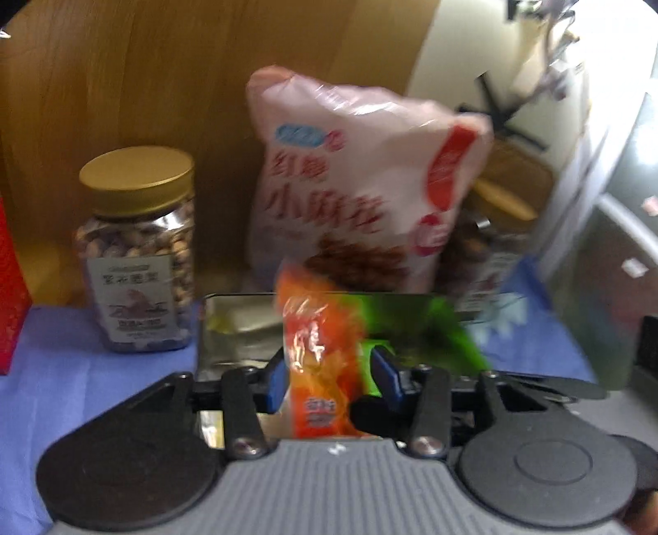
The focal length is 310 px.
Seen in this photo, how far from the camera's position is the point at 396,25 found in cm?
20.4

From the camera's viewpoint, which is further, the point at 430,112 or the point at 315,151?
the point at 430,112

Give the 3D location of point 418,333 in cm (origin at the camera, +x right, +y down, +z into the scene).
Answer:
(7.9, 4.9, 28.8)

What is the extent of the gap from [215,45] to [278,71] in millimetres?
58

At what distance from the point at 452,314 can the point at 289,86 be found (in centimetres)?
23.0

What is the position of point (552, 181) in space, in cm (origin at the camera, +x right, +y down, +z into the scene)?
(38.5, -18.0, 42.6)

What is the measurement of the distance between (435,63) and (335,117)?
0.153 m

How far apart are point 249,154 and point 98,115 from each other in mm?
146

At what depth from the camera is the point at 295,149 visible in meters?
0.213

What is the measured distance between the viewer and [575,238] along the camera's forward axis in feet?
1.474

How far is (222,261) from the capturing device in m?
0.301

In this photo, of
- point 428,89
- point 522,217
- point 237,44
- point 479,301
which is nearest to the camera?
point 237,44

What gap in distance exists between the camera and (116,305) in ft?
0.602

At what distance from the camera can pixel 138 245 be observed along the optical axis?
0.561 ft

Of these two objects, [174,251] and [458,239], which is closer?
[174,251]

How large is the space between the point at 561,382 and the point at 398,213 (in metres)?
0.187

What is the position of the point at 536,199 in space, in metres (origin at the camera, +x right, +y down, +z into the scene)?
(0.346, -0.143, 0.436)

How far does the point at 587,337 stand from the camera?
17.08 inches

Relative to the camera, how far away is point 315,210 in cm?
24.1

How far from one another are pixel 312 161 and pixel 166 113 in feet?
0.431

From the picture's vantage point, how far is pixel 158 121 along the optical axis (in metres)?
0.195

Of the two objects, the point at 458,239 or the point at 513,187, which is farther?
the point at 513,187

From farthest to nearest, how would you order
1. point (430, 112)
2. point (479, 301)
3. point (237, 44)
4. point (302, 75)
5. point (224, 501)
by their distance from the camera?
point (479, 301) → point (430, 112) → point (302, 75) → point (237, 44) → point (224, 501)
